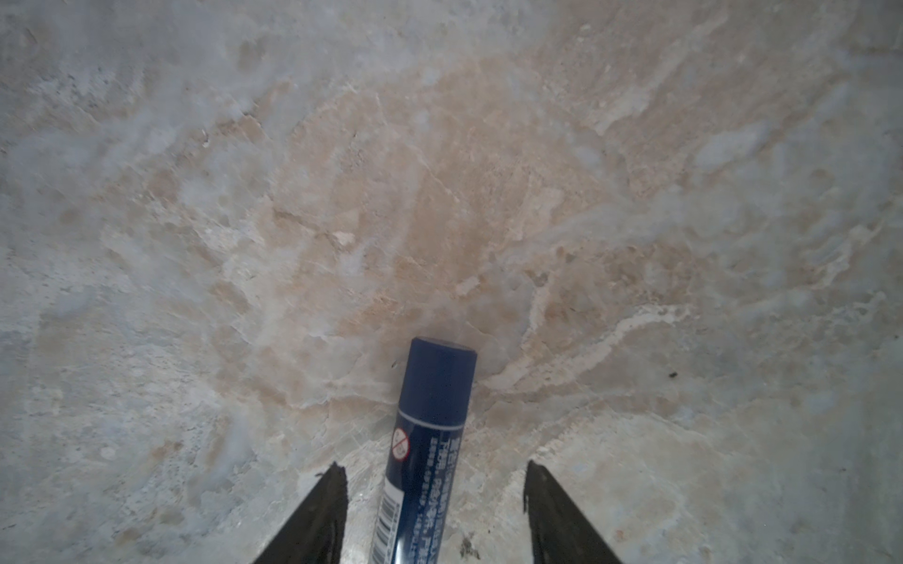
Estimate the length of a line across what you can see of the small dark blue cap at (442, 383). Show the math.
Actual span ≈ 2.4 cm
Opposite edges: (405, 376), (470, 389)
Span in the image = √((470 - 405)² + (389 - 376)²) = 66 px
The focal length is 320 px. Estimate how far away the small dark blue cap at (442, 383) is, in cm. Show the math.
Distance = focal length · actual span / span in the image = 320 · 2.4 / 66 = 11.6 cm
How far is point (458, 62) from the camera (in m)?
0.135
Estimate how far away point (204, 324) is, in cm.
12.8
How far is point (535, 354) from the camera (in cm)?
13.4
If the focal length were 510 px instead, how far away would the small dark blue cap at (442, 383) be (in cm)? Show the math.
Distance = focal length · actual span / span in the image = 510 · 2.4 / 66 = 18.5 cm
